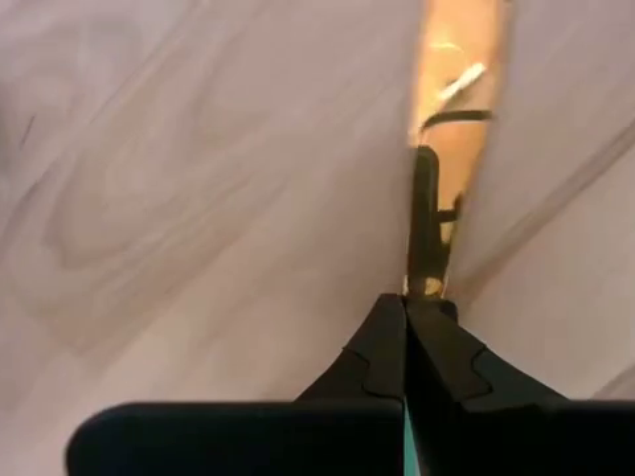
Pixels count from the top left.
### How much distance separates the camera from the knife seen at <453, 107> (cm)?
9.8 centimeters

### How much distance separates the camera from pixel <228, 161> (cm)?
10.8 centimeters

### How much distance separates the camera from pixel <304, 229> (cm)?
10.7 centimeters

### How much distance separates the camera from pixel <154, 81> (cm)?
10.8 centimeters

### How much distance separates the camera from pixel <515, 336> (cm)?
10.2 centimeters

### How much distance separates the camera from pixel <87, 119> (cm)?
11.2 centimeters

